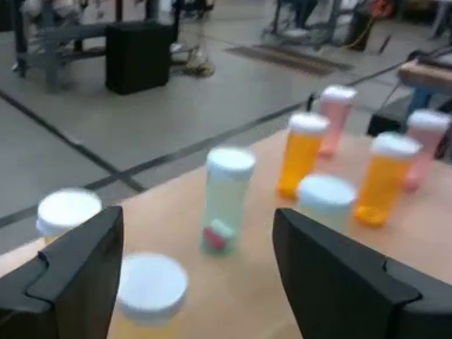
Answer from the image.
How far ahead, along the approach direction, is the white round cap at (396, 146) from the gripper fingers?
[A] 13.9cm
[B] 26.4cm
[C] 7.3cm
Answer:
[A] 13.9cm
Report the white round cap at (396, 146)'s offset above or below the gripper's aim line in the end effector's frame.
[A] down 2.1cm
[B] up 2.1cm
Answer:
[A] down 2.1cm
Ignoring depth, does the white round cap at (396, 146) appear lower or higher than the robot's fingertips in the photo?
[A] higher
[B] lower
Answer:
[A] higher
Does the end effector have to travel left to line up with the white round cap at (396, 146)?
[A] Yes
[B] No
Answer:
[B] No
